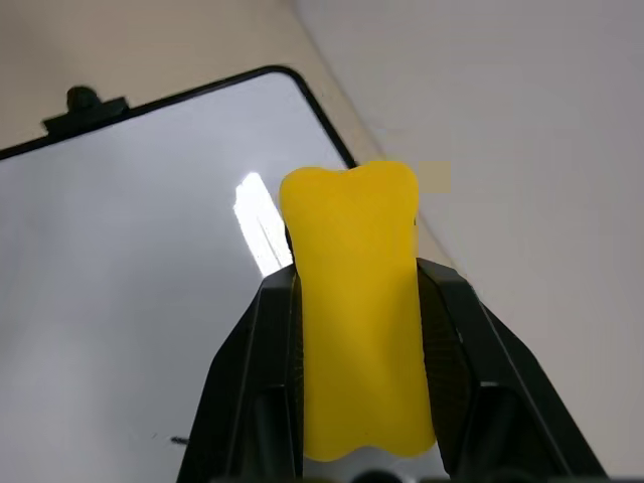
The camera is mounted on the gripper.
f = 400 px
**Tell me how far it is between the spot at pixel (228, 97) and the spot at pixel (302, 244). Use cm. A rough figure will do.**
Around 10 cm.

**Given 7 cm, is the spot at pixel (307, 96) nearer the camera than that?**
No.

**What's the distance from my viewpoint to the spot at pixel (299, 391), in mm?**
Around 67 mm.

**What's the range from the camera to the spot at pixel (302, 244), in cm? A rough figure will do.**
Around 9 cm.

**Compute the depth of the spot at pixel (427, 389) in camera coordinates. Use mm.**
Around 82 mm.

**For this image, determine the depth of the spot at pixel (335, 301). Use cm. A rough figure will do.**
Around 9 cm.

